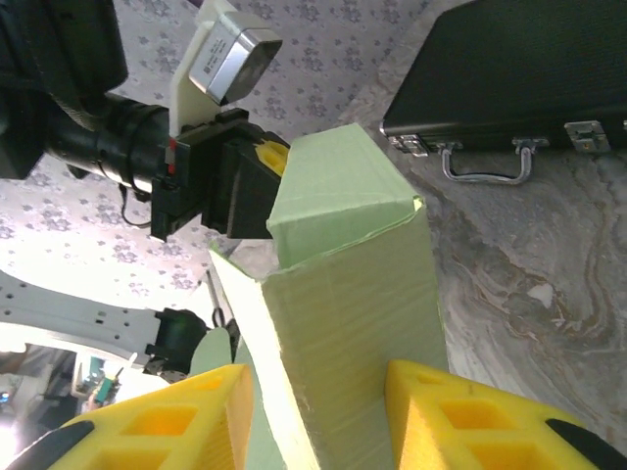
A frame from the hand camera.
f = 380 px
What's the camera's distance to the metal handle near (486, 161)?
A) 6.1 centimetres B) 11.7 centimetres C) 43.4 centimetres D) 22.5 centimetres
C)
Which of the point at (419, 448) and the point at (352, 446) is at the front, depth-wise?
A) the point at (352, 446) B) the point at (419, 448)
B)
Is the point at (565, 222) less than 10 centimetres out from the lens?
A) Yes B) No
B)
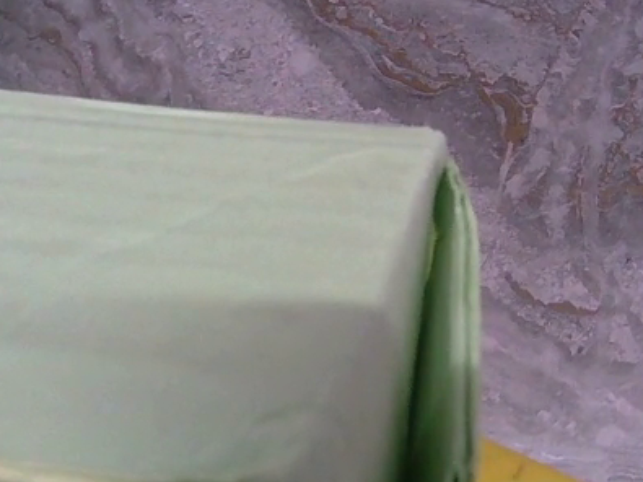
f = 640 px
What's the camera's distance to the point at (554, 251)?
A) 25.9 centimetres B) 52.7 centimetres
A)
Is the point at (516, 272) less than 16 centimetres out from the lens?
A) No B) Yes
A)
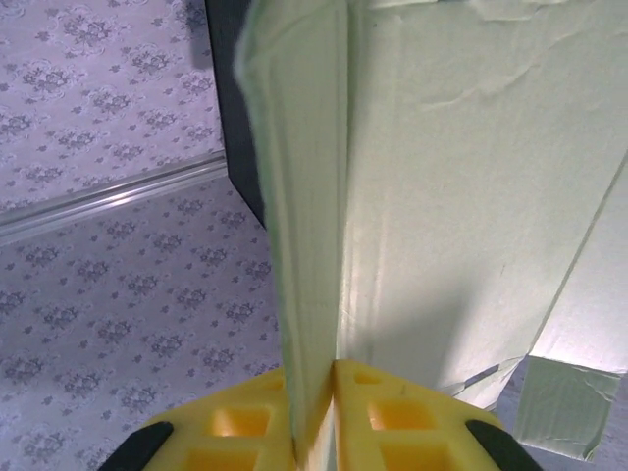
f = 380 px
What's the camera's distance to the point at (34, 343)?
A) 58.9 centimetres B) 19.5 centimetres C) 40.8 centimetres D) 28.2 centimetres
A)
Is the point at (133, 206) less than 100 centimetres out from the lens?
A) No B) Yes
B)
